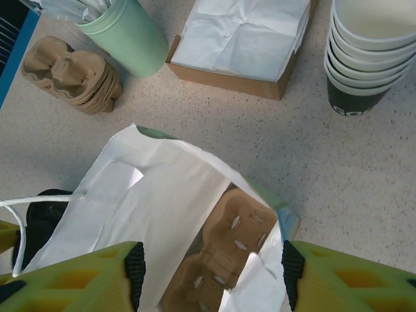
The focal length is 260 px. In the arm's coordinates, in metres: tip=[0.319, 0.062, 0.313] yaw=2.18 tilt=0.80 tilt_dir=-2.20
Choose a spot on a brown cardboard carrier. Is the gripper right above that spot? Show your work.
Brown cardboard carrier: at (227, 260)
Where the gripper would land: (279, 239)
Error right in the image ≈ -0.067 m
Error up in the image ≈ -0.028 m
Image right, in the arm's axes = (cos(yaw), sin(yaw)) = (cos(2.18), sin(2.18)) = (-0.572, 0.820)
Image up, in the arm's axes = (-sin(yaw), cos(yaw)) = (-0.820, -0.572)
Move = error right · image right + error up · image up = -0.067 · (-0.572, 0.820) + (-0.028) · (-0.820, -0.572) = (0.061, -0.039) m
New position = tip + move = (0.319, 0.062) + (0.061, -0.039) = (0.380, 0.023) m
Length of the move = √(0.061² + (-0.039)²) = 0.072 m
Lined up (within 0.02 m)? 0.072 ≥ 0.02, so no
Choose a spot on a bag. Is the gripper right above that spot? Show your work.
Bag: at (163, 195)
Where the gripper would land: (279, 239)
Error right in the image ≈ -0.104 m
Error up in the image ≈ 0.047 m
Image right, in the arm's axes = (cos(yaw), sin(yaw)) = (cos(2.18), sin(2.18)) = (-0.572, 0.820)
Image up, in the arm's axes = (-sin(yaw), cos(yaw)) = (-0.820, -0.572)
Move = error right · image right + error up · image up = -0.104 · (-0.572, 0.820) + 0.047 · (-0.820, -0.572) = (0.021, -0.112) m
New position = tip + move = (0.319, 0.062) + (0.021, -0.112) = (0.340, -0.050) m
Length of the move = √(0.021² + (-0.112)²) = 0.114 m
Lined up (within 0.02 m)? 0.114 ≥ 0.02, so no
